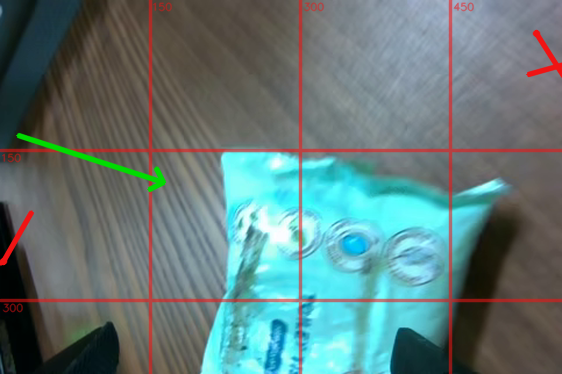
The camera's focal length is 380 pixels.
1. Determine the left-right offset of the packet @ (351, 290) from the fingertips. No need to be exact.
right by 26 millimetres
